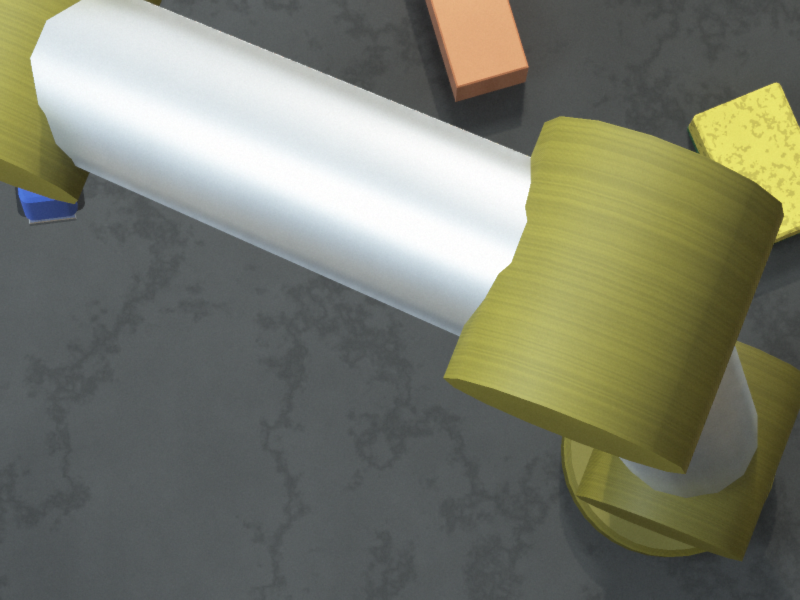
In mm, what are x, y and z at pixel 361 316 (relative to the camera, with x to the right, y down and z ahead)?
(-23, 10, 1374)

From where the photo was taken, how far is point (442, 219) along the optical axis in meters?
0.833

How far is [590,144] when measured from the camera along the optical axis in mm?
813

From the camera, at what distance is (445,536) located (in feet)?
4.456

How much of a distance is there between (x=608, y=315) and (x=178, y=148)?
19.0cm

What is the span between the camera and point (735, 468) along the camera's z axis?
45.18 inches

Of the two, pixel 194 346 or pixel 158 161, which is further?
pixel 194 346

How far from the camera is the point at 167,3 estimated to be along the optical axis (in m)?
1.398

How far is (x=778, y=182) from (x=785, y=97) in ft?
0.171

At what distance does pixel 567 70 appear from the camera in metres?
1.392

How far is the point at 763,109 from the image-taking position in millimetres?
1352

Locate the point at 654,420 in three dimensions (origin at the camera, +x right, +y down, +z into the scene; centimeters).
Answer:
(9.0, 4.3, 80.0)

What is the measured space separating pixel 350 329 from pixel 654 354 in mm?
587

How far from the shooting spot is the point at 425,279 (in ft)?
2.756

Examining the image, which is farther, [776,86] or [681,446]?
[776,86]

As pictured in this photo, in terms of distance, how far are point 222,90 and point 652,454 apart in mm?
219

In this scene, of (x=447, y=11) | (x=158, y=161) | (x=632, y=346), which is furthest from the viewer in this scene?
(x=447, y=11)

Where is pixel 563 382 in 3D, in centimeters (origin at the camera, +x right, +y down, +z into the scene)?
(5.7, 2.9, 79.4)

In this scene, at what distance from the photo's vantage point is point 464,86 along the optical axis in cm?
135.1

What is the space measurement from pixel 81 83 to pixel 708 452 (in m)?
0.347

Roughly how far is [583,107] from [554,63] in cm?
3.3

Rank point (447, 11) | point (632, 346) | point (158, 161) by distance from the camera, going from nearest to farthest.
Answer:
point (632, 346), point (158, 161), point (447, 11)

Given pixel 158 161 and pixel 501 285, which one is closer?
pixel 501 285
